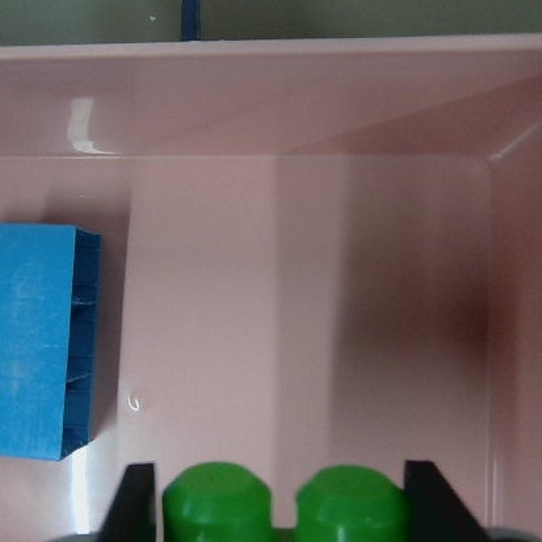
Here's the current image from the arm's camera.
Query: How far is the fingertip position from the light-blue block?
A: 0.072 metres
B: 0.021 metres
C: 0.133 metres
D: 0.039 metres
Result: C
